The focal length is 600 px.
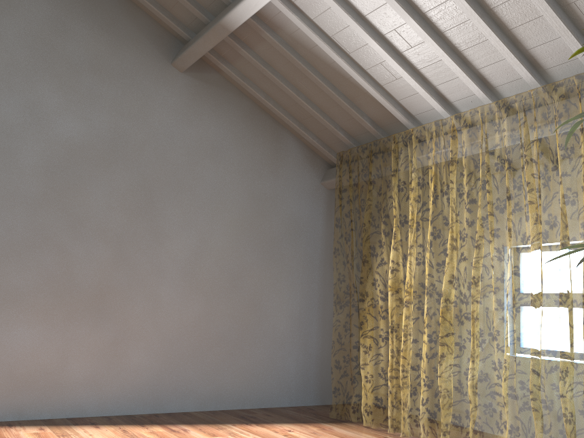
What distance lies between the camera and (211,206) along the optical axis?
5.88 meters

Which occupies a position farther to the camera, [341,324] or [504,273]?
[341,324]

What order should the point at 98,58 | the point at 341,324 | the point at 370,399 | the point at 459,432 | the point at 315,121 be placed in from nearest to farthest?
the point at 98,58 < the point at 315,121 < the point at 459,432 < the point at 341,324 < the point at 370,399

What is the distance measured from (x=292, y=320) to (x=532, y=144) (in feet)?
26.1

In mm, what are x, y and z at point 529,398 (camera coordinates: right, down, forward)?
(4681, 3536, 11767)

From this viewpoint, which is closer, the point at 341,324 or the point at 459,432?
the point at 459,432

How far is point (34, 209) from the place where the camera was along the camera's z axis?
5.04 metres

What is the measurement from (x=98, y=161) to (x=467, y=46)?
10.6ft

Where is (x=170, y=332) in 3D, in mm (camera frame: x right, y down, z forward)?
(-1111, 1040, 5541)

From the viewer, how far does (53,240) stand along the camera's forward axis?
5.09 m

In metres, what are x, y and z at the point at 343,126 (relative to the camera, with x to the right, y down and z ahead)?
(0.50, -0.91, 5.91)

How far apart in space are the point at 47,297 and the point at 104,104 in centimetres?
176

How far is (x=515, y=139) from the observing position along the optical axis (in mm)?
12596

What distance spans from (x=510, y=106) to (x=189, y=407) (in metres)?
9.93

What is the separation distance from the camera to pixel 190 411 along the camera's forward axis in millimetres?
5560

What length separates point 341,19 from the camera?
15.2ft

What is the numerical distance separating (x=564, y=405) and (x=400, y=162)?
8.02 m

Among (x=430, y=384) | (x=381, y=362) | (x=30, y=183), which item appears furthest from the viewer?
(x=381, y=362)

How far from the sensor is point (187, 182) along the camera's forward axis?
5.77 meters

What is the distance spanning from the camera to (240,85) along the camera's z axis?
5960mm

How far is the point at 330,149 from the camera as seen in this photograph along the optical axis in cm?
637

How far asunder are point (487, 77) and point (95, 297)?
367 centimetres
